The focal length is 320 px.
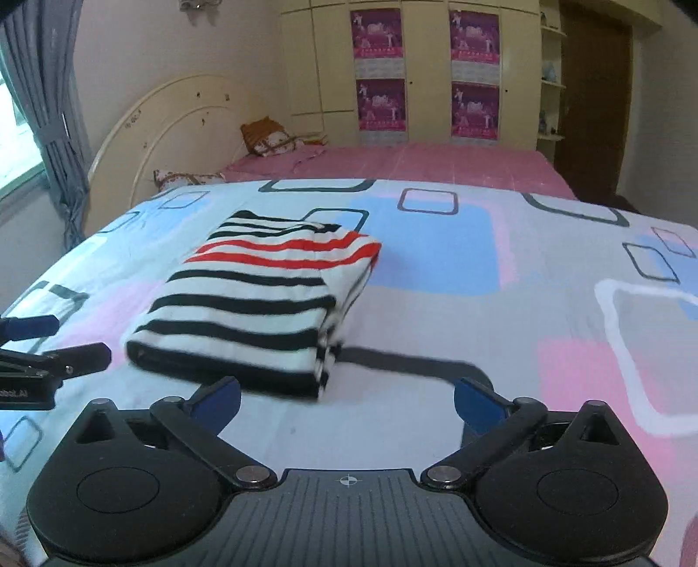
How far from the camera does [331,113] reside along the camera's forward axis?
7.855ft

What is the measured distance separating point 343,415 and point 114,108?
4.877 feet

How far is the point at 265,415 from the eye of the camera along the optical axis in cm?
24.4

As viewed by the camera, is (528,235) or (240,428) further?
(528,235)

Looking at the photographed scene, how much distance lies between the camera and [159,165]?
3.936 feet

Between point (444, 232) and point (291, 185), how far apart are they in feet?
1.214

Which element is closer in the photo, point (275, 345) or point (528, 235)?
point (275, 345)

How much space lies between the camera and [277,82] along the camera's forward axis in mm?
2107

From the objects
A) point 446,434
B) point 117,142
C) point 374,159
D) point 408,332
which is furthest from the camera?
point 374,159

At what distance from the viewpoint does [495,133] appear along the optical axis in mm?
2191

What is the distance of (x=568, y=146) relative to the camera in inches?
91.50

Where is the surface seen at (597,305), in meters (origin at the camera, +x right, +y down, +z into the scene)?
(0.303, 0.003, 0.319)

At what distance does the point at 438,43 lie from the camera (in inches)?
71.93

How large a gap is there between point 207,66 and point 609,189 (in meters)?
3.635

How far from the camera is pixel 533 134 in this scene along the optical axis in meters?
2.098

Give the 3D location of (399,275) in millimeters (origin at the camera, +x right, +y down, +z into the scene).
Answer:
(58, -33, 384)

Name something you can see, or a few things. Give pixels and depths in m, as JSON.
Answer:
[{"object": "purple posters", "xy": [381, 32], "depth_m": 1.858}]

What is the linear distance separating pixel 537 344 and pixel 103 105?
1.561 meters
